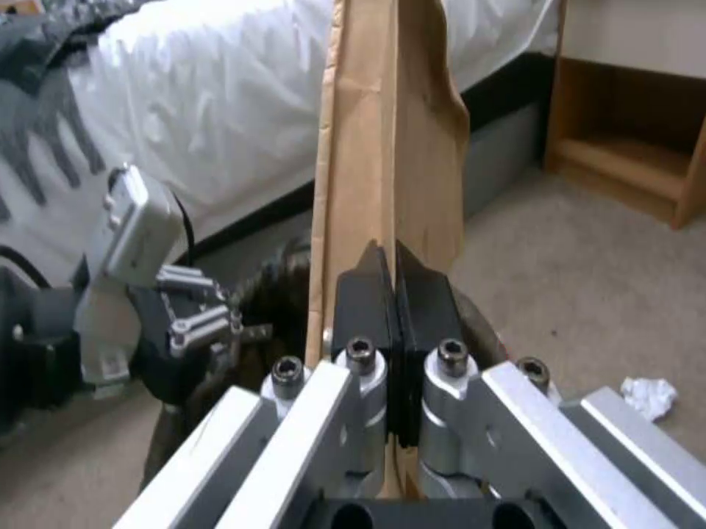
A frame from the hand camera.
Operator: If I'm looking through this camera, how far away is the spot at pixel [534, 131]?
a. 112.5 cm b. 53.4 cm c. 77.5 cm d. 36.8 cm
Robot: a
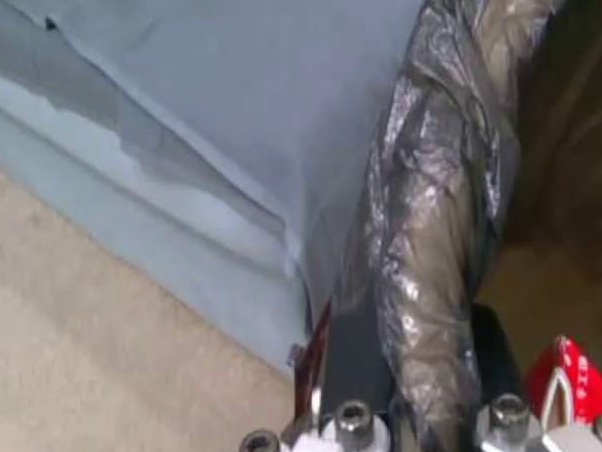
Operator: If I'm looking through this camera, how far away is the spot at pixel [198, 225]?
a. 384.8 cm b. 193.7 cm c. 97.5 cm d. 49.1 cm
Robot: d
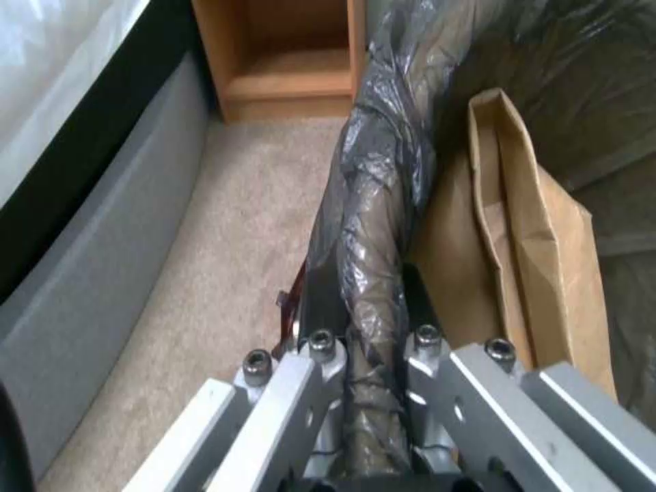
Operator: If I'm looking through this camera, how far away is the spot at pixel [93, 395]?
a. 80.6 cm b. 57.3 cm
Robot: b
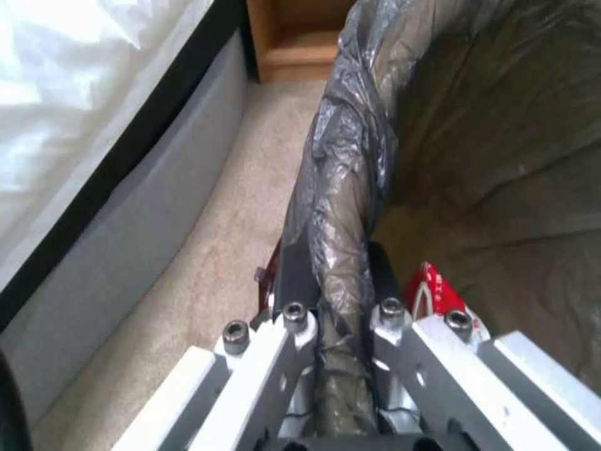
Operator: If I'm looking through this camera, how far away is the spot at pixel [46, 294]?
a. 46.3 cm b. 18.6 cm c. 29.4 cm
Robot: a
